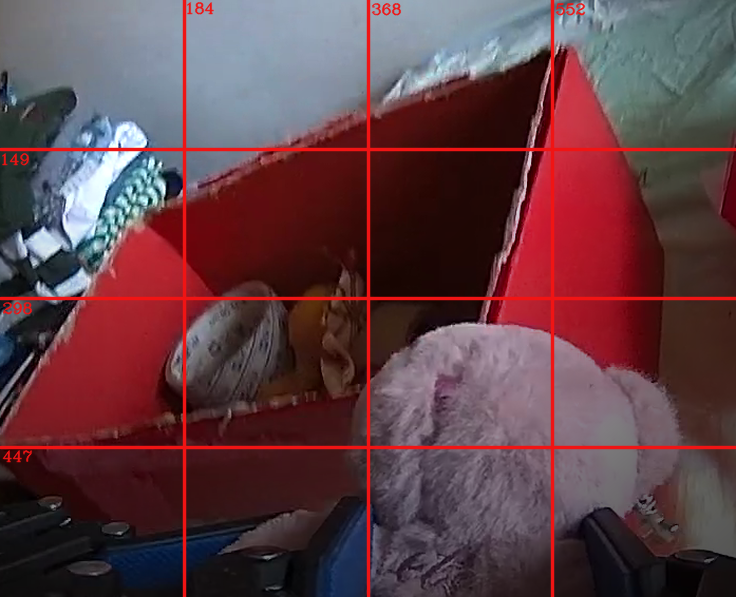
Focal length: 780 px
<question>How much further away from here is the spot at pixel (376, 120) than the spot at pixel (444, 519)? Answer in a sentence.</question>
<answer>Compared with the spot at pixel (444, 519), the spot at pixel (376, 120) is farther from the lens by 254 millimetres.</answer>
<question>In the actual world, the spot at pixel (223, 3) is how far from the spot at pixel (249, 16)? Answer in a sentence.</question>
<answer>A string stretched from the spot at pixel (223, 3) to the spot at pixel (249, 16) would measure 35 millimetres.</answer>
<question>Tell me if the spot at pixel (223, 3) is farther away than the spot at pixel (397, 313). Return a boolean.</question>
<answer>true</answer>
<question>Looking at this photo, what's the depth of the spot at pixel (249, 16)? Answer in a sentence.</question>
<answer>In this image, the depth of the spot at pixel (249, 16) is roughly 821 millimetres.</answer>
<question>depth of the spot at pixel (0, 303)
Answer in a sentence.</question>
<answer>Along the camera's viewing axis, the spot at pixel (0, 303) is 853 millimetres out.</answer>
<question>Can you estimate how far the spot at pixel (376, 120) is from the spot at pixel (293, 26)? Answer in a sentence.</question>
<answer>The vector from the spot at pixel (293, 26) to the spot at pixel (376, 120) has a length of 489 millimetres.</answer>
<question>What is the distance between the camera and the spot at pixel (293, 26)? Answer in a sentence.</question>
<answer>The distance between the lens and the spot at pixel (293, 26) is 813 millimetres.</answer>
